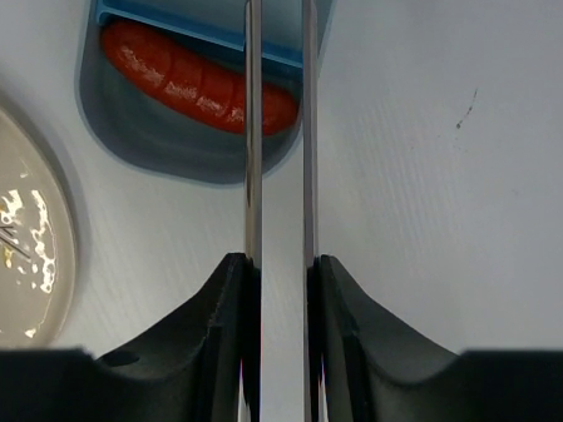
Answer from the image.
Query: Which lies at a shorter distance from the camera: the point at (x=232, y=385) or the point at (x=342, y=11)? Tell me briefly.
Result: Should be the point at (x=232, y=385).
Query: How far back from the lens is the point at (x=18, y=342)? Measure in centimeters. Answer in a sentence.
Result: It's roughly 27.4 cm from the lens.
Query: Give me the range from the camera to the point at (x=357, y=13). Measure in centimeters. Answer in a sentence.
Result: It's 24.7 cm away.
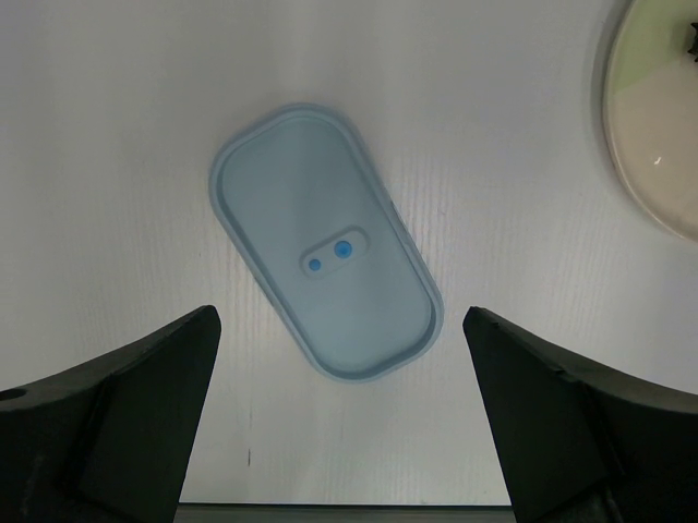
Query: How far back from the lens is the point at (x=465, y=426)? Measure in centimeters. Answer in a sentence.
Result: It's roughly 31.8 cm from the lens.
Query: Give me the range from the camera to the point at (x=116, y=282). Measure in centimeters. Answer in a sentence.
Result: It's 28.2 cm away.
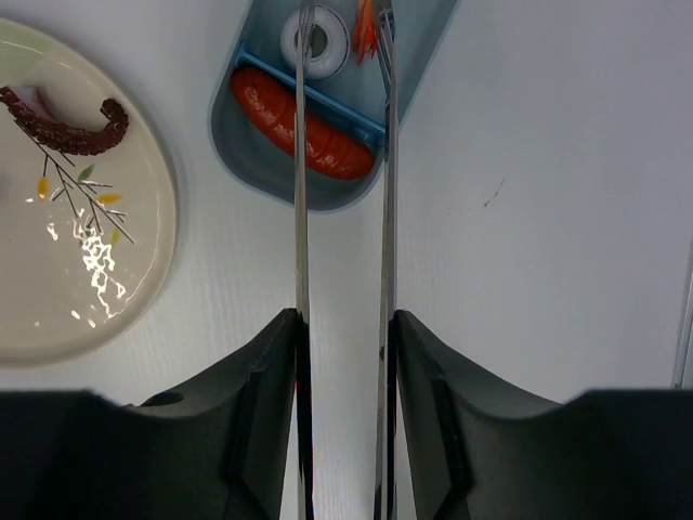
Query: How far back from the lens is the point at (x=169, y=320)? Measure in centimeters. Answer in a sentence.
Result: It's roughly 29.5 cm from the lens.
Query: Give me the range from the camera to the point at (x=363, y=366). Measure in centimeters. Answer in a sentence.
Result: It's 32.7 cm away.
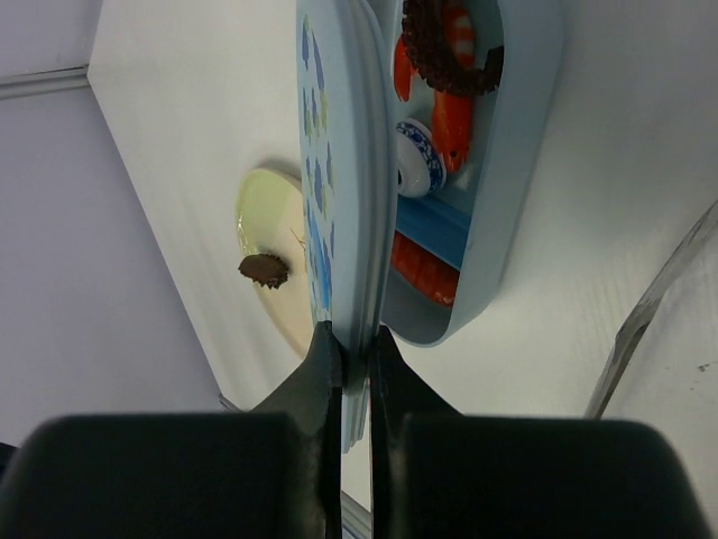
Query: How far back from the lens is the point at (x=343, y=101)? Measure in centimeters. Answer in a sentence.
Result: It's roughly 8.2 cm from the lens.
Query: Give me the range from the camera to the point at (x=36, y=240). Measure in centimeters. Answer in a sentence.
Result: It's 81.7 cm away.
